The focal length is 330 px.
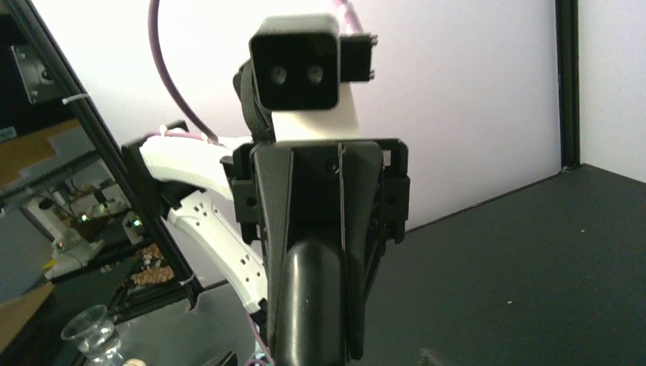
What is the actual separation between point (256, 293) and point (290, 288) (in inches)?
14.85

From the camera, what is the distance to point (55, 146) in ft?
9.65

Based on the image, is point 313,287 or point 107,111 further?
point 107,111

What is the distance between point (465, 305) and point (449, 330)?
5.8 cm

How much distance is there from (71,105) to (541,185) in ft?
3.34

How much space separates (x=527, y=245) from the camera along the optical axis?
2.036 feet

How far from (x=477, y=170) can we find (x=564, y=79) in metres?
0.28

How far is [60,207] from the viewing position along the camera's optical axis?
0.80m

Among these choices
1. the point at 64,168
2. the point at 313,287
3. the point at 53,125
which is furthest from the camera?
the point at 64,168

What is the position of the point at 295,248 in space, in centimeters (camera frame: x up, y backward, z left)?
(-2.5, -12.9, 0.9)

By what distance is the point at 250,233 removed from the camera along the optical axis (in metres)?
0.21

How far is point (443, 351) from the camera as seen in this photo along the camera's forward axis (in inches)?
19.25

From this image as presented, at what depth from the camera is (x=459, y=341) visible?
49.4cm

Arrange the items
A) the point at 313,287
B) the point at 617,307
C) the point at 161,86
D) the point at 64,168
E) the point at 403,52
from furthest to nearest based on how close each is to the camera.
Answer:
the point at 64,168, the point at 403,52, the point at 161,86, the point at 617,307, the point at 313,287

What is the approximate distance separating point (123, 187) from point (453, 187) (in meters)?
0.76

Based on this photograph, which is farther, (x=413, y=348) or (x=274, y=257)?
(x=413, y=348)

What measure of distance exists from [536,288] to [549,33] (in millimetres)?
565

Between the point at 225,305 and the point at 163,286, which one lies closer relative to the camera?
the point at 225,305

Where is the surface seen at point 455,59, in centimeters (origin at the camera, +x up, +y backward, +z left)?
(27.1, -71.2, -29.5)

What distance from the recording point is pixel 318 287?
0.383ft

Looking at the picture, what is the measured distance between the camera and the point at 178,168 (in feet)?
1.31

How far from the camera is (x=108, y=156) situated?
0.66 m

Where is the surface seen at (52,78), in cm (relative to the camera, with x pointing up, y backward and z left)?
(19.4, -59.8, 48.9)
